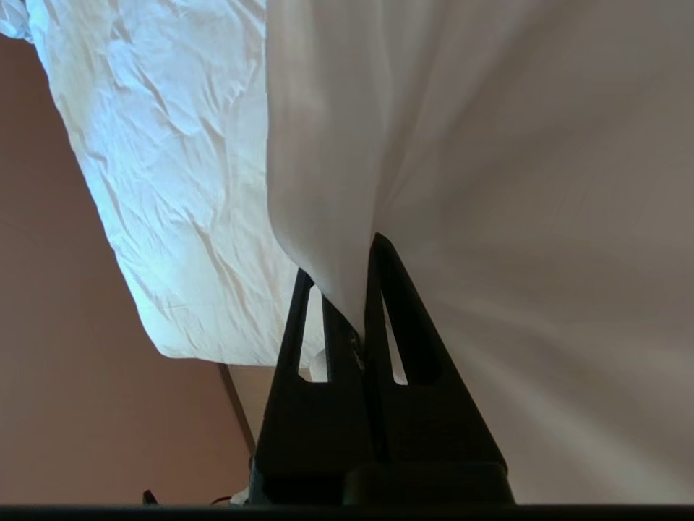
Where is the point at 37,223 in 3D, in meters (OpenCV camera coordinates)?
(-1.258, -0.149, 1.797)

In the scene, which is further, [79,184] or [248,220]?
[79,184]

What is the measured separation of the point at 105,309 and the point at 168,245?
1194mm

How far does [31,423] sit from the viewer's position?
1669 mm

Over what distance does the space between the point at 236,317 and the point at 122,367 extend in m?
1.37

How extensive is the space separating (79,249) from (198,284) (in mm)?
1294

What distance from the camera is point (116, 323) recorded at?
1.95m

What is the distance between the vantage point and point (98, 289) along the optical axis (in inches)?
75.50

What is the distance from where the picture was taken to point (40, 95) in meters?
1.88

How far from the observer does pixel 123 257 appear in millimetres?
1141

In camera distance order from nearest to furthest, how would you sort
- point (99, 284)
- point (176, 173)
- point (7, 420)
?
point (176, 173) < point (7, 420) < point (99, 284)

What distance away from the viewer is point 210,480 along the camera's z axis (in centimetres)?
211.8

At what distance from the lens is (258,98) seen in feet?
2.17

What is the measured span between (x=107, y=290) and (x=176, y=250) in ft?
4.01

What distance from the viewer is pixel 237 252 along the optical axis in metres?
0.79

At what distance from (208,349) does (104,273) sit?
122.0cm

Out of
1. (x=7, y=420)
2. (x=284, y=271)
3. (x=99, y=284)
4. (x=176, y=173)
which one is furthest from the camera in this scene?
(x=99, y=284)

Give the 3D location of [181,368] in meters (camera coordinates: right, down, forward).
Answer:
(-0.772, 0.503, 2.112)

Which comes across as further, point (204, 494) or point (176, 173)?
point (204, 494)

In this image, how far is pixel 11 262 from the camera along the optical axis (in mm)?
1711

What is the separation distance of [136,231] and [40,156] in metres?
1.19

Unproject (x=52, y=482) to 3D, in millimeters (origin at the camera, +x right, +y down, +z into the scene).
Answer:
(-1129, 849, 1686)

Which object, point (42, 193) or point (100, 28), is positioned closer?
point (100, 28)
